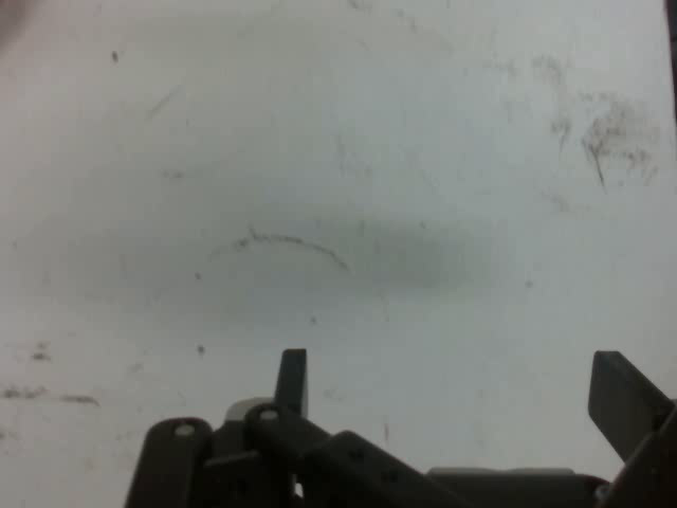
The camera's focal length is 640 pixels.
1. In this picture, how far from the camera is the point at (532, 128)? [millimetres] No need to be exact. Spell it out.
three hundred fourteen millimetres
2. In this picture, how far from the camera is the point at (148, 130)? [millimetres] No need to be exact. Spell it out.
three hundred twenty-four millimetres
3. In this picture, how far from the camera is the point at (182, 144)? [millimetres] No need to be exact. Spell it out.
three hundred twenty-two millimetres
4. In this picture, how far from the camera is the point at (403, 332)? [millimetres] No need to be exact. Spell it out.
three hundred six millimetres
5. In this picture, how far from the camera is the point at (595, 75)? [millimetres] No need to be exact. Spell it out.
three hundred sixteen millimetres
6. In this picture, how far from the camera is the point at (577, 51)? [millimetres] No need to be exact. Spell it out.
three hundred eighteen millimetres
